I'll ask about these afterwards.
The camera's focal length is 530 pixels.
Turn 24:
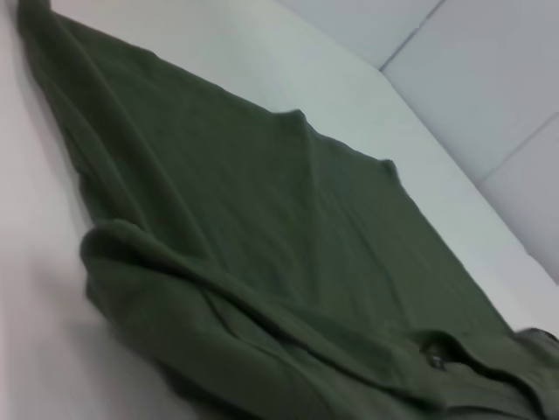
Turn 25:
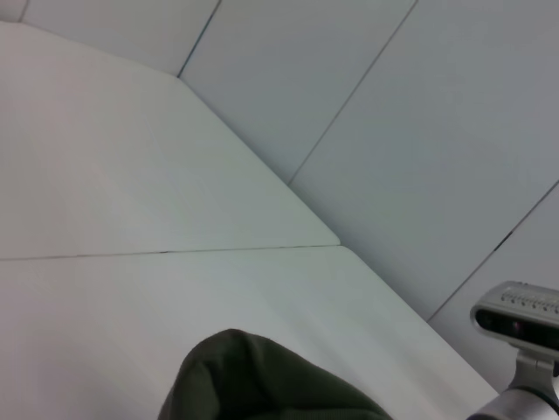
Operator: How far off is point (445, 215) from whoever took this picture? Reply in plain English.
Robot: Close to 96.3 centimeters.
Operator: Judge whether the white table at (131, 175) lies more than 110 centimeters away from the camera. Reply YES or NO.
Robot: NO
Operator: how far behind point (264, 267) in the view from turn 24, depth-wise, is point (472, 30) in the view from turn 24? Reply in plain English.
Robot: 79.8 centimeters behind.
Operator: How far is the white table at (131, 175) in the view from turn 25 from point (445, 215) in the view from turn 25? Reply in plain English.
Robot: 55.7 centimeters or so.
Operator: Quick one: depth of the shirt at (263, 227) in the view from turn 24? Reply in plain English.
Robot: Its depth is about 39.7 centimeters.
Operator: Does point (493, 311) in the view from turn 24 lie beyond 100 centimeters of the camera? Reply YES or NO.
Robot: NO
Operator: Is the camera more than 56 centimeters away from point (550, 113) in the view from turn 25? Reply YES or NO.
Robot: YES
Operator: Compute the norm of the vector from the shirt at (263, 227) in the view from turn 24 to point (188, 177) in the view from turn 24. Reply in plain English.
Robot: About 6.7 centimeters, straight-line.
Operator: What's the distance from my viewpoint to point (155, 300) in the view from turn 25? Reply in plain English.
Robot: About 53.9 centimeters from the camera.
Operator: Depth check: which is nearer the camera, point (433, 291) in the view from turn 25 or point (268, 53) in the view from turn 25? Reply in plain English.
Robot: The closer one is point (433, 291) in the view from turn 25.
